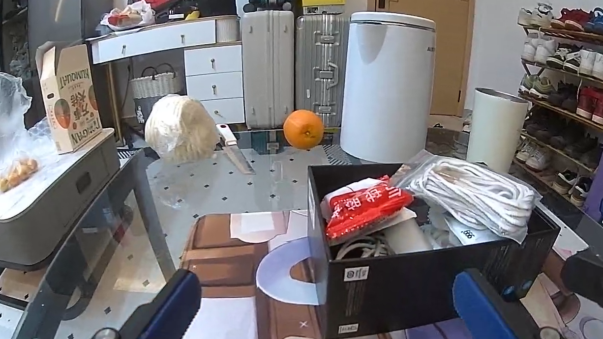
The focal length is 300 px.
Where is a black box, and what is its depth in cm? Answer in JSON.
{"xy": [380, 295], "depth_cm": 16.7}
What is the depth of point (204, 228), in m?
0.287
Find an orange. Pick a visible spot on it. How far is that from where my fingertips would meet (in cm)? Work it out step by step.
Where the fingertips would meet: pixel (327, 262), depth: about 13.1 cm
Orange: pixel (304, 128), depth: about 45.2 cm
Ahead = object depth - fingertip depth = 45.2 - 13.1 = 32.1 cm
Right of the fingertips: about -3.6 cm
Down from the fingertips: about -11.8 cm
Straight-line distance = sqrt(ahead^2 + right^2 + down^2) = sqrt(32.1^2 + (-3.6)^2 + (-11.8)^2) = 34.4 cm
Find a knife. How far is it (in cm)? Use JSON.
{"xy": [230, 142], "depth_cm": 49.1}
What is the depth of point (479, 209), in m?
0.192
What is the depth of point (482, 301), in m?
0.086
